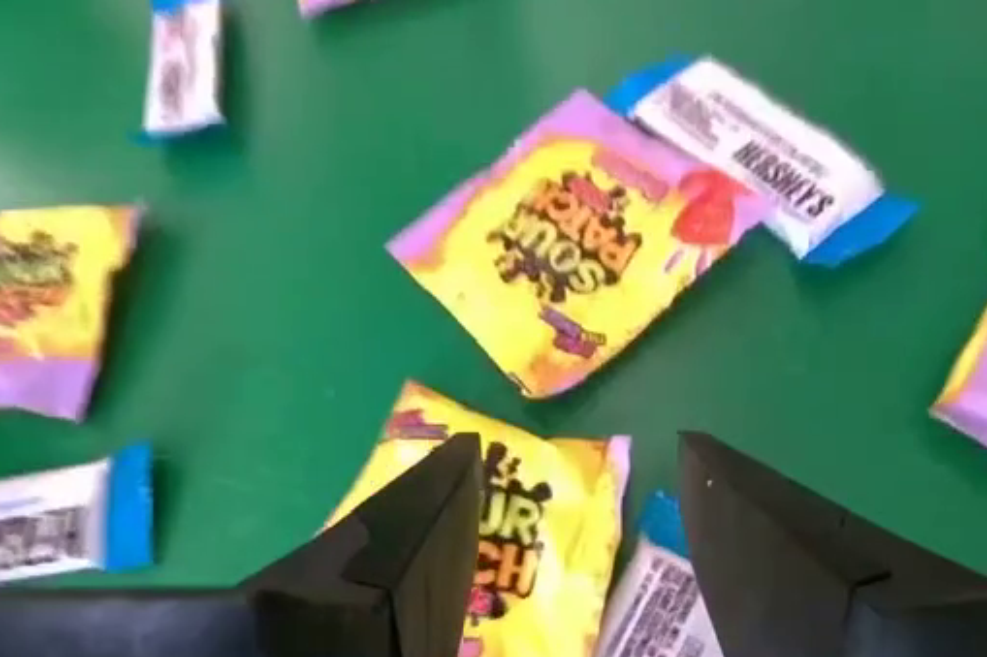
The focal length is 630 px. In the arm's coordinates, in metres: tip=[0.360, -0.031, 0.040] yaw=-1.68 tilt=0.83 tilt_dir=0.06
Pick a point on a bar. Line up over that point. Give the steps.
Bar: at (652, 630)
Spot straight below the gripper: (606, 512)
Offset right in the picture ≈ 0.009 m
Offset up in the picture ≈ -0.024 m
Picture right, in the arm's axes = (cos(yaw), sin(yaw)) = (cos(-1.68), sin(-1.68)) = (-0.109, -0.994)
Picture up, in the arm's axes = (-sin(yaw), cos(yaw)) = (0.994, -0.109)
Move = offset right · picture right + offset up · picture up = 0.009 · (-0.109, -0.994) + (-0.024) · (0.994, -0.109) = (-0.025, -0.006) m
Target = tip + move = (0.360, -0.031) + (-0.025, -0.006) = (0.335, -0.037) m
Distance to move = √((-0.025)² + (-0.006)²) = 0.026 m
Lined up to begin with (within 0.02 m)? 0.026 ≥ 0.02, so no
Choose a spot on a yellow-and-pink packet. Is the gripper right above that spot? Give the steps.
Yellow-and-pink packet: at (507, 553)
Spot straight below the gripper: (606, 512)
Offset right in the picture ≈ -0.022 m
Offset up in the picture ≈ -0.007 m
Picture right, in the arm's axes = (cos(yaw), sin(yaw)) = (cos(-1.68), sin(-1.68)) = (-0.109, -0.994)
Picture up, in the arm's axes = (-sin(yaw), cos(yaw)) = (0.994, -0.109)
Move = offset right · picture right + offset up · picture up = -0.022 · (-0.109, -0.994) + (-0.007) · (0.994, -0.109) = (-0.005, 0.023) m
Target = tip + move = (0.360, -0.031) + (-0.005, 0.023) = (0.355, -0.008) m
Distance to move = √((-0.005)² + 0.023²) = 0.024 m
Lined up (within 0.02 m)? 0.024 ≥ 0.02, so no
